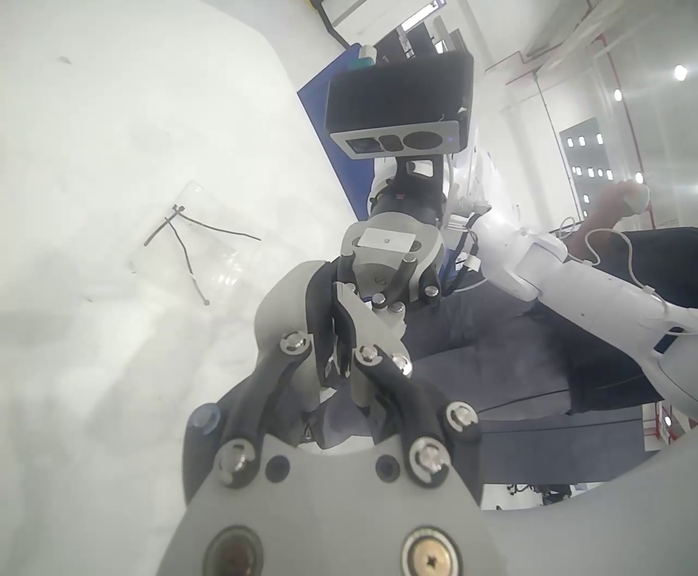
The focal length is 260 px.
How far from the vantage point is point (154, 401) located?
0.208m

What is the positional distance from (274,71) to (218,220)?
43.8 centimetres

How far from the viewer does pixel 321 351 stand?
10.6 cm

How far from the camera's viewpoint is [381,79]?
115 mm

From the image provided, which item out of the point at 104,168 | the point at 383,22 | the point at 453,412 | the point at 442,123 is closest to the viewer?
the point at 453,412

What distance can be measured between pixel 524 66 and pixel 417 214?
6.918 meters

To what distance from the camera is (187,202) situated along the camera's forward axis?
0.939 feet

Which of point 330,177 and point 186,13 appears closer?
point 186,13

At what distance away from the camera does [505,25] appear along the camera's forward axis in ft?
13.286

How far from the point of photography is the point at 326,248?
19.70 inches

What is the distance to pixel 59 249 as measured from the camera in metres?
0.184

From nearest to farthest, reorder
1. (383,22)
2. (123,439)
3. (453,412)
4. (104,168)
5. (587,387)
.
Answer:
(453,412) → (123,439) → (104,168) → (587,387) → (383,22)

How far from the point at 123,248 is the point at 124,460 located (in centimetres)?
17.0

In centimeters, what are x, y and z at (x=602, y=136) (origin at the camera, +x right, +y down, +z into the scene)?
(460.9, -267.2, 414.8)

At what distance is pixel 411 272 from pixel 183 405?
223 millimetres

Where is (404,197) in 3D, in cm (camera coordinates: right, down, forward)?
(5.4, -7.5, 21.4)

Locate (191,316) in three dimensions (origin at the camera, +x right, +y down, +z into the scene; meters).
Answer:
(-0.145, 0.027, 0.254)

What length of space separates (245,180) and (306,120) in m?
0.329

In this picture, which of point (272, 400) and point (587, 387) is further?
point (587, 387)

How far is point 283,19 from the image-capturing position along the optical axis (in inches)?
99.40

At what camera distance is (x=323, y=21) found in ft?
12.114

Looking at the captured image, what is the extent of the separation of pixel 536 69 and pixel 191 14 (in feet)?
22.225

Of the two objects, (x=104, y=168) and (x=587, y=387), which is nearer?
(x=104, y=168)
